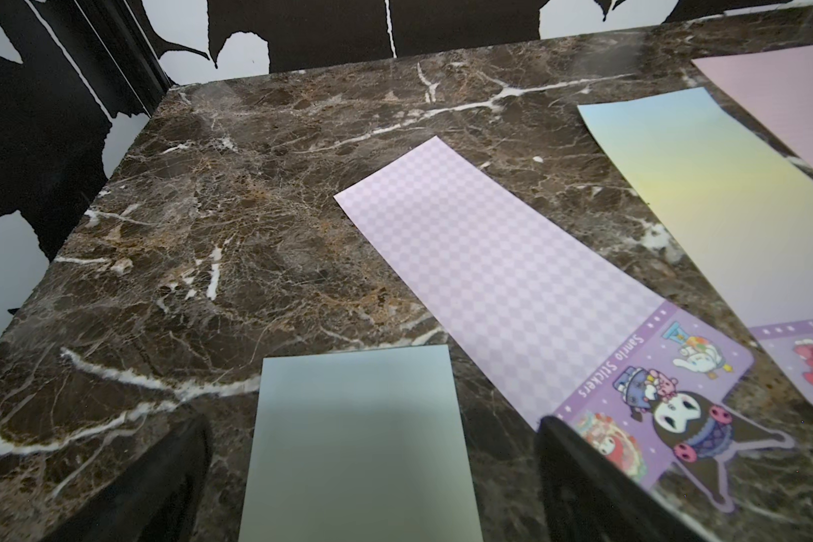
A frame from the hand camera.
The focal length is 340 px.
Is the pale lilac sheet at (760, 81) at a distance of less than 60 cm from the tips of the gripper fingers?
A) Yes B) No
A) Yes
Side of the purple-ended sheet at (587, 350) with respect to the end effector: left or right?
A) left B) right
B) right
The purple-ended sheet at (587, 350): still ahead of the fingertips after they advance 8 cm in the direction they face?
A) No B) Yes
A) No
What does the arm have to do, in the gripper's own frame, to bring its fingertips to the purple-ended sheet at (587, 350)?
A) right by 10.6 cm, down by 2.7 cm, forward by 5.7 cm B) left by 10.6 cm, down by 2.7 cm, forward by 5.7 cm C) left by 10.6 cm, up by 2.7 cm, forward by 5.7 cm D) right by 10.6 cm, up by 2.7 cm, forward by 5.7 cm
A) right by 10.6 cm, down by 2.7 cm, forward by 5.7 cm
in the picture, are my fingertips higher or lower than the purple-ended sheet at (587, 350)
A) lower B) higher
A) lower
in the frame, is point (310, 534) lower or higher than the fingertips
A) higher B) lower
B) lower
